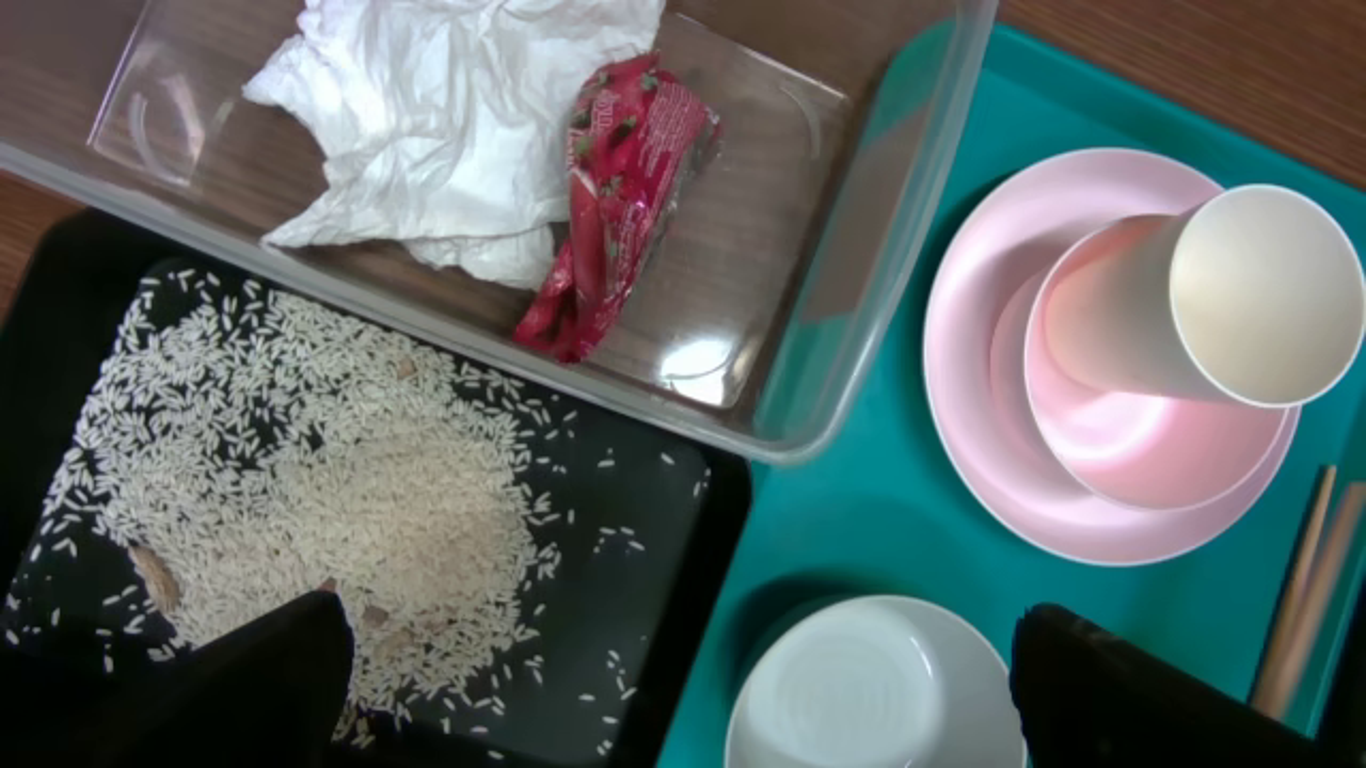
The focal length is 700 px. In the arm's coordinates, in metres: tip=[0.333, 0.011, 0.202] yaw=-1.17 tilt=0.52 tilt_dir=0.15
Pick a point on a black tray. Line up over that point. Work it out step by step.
Black tray: at (628, 604)
Where the gripper would land: (616, 484)
Offset right in the image ≈ 0.006 m
Offset up in the image ≈ -0.052 m
Image right, in the arm's axes = (cos(yaw), sin(yaw)) = (cos(-1.17), sin(-1.17)) = (0.390, -0.921)
Image up, in the arm's axes = (-sin(yaw), cos(yaw)) = (0.921, 0.390)
Move = offset right · image right + offset up · image up = 0.006 · (0.390, -0.921) + (-0.052) · (0.921, 0.390) = (-0.046, -0.026) m
Target = tip + move = (0.333, 0.011) + (-0.046, -0.026) = (0.287, -0.015) m
Length of the move = √((-0.046)² + (-0.026)²) = 0.053 m
Already lined up (within 0.02 m)? 0.053 ≥ 0.02, so no
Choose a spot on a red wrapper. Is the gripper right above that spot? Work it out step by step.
Red wrapper: at (643, 126)
Where the gripper would land: (616, 484)
Offset right in the image ≈ 0.007 m
Offset up in the image ≈ 0.138 m
Image right, in the arm's axes = (cos(yaw), sin(yaw)) = (cos(-1.17), sin(-1.17)) = (0.390, -0.921)
Image up, in the arm's axes = (-sin(yaw), cos(yaw)) = (0.921, 0.390)
Move = offset right · image right + offset up · image up = 0.007 · (0.390, -0.921) + 0.138 · (0.921, 0.390) = (0.130, 0.047) m
Target = tip + move = (0.333, 0.011) + (0.130, 0.047) = (0.463, 0.058) m
Length of the move = √(0.130² + 0.047²) = 0.138 m
Lined up (within 0.02 m)? 0.138 ≥ 0.02, so no
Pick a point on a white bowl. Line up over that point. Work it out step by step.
White bowl: at (876, 692)
Where the gripper would land: (616, 484)
Offset right in the image ≈ 0.116 m
Offset up in the image ≈ -0.093 m
Image right, in the arm's axes = (cos(yaw), sin(yaw)) = (cos(-1.17), sin(-1.17)) = (0.390, -0.921)
Image up, in the arm's axes = (-sin(yaw), cos(yaw)) = (0.921, 0.390)
Move = offset right · image right + offset up · image up = 0.116 · (0.390, -0.921) + (-0.093) · (0.921, 0.390) = (-0.040, -0.143) m
Target = tip + move = (0.333, 0.011) + (-0.040, -0.143) = (0.293, -0.132) m
Length of the move = √((-0.040)² + (-0.143)²) = 0.148 m
Already lined up (within 0.02 m)? 0.148 ≥ 0.02, so no
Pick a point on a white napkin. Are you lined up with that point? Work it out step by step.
White napkin: at (430, 84)
Where the gripper would land: (616, 484)
Offset right in the image ≈ -0.074 m
Offset up in the image ≈ 0.154 m
Image right, in the arm's axes = (cos(yaw), sin(yaw)) = (cos(-1.17), sin(-1.17)) = (0.390, -0.921)
Image up, in the arm's axes = (-sin(yaw), cos(yaw)) = (0.921, 0.390)
Move = offset right · image right + offset up · image up = -0.074 · (0.390, -0.921) + 0.154 · (0.921, 0.390) = (0.113, 0.128) m
Target = tip + move = (0.333, 0.011) + (0.113, 0.128) = (0.446, 0.139) m
Length of the move = √(0.113² + 0.128²) = 0.171 m
Lined up (within 0.02 m)? 0.171 ≥ 0.02, so no
